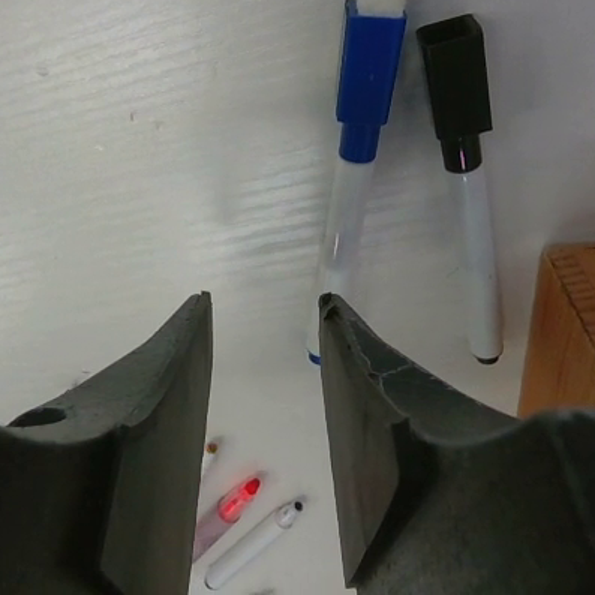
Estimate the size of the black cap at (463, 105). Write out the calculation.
True size ≈ 3.4 cm
Opposite edges: (447, 20), (475, 167)
Apparent size = √((475 − 447)² + (167 − 20)²) = 150 px
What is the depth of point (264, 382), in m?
0.198
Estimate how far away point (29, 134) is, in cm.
14.8
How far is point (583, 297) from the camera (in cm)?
14.3
